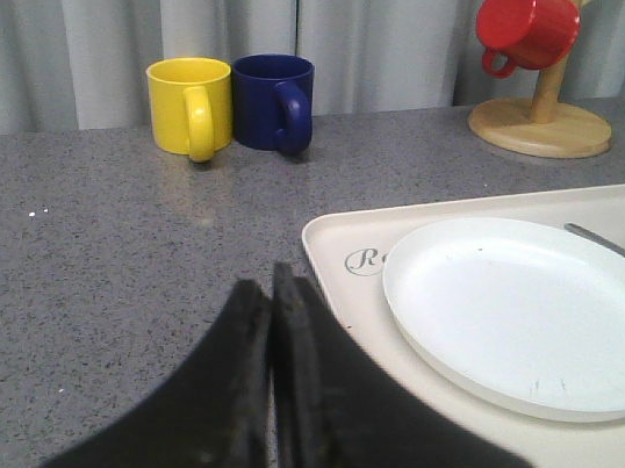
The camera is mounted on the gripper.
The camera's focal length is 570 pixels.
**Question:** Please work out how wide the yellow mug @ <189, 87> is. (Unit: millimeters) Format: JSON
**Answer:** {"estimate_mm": 84}

